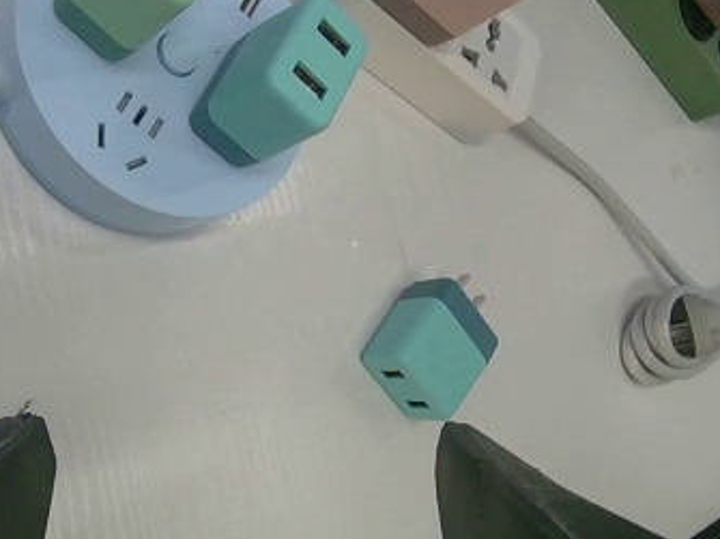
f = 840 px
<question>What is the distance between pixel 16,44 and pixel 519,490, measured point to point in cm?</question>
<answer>19.9 cm</answer>
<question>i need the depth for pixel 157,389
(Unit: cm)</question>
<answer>27.9 cm</answer>
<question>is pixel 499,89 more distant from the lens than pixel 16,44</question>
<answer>yes</answer>
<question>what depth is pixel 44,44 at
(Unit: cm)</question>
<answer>24.1 cm</answer>
